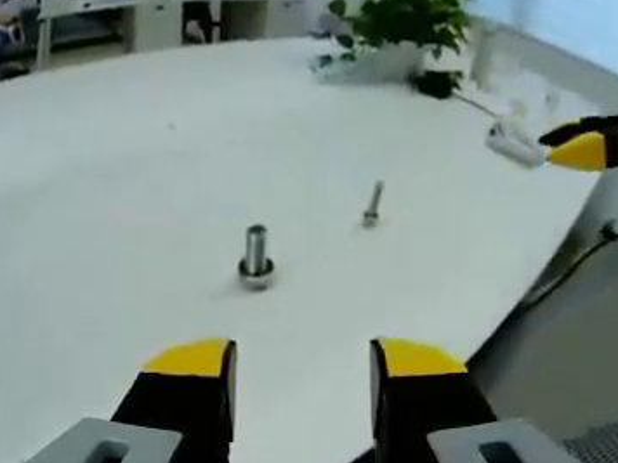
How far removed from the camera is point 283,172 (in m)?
0.54

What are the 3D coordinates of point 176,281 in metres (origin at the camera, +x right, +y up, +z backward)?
(-0.136, -0.055, -0.363)

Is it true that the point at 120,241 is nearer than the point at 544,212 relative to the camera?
Yes

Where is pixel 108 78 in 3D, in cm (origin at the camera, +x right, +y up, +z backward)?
(-52.7, 38.3, -79.7)

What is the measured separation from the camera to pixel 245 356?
31.2 centimetres

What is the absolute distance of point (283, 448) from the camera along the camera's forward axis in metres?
0.25

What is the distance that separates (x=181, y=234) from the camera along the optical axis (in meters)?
0.42

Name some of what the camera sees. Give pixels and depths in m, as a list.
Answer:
- thick threaded stud (256, 255): 0.350 m
- white table (68, 207): 0.418 m
- thinner bolt (374, 203): 0.470 m

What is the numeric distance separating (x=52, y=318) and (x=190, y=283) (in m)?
0.15

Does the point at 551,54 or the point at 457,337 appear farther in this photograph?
the point at 551,54

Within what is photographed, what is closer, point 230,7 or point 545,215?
point 545,215

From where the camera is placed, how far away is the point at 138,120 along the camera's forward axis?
24.78 inches

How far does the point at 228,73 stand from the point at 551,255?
2.763ft

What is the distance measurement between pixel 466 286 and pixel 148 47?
305.7 centimetres

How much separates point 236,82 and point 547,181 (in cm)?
74.9

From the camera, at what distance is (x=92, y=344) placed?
28.8 cm

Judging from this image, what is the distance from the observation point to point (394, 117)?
2.536 ft

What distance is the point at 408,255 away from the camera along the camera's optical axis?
0.44 meters
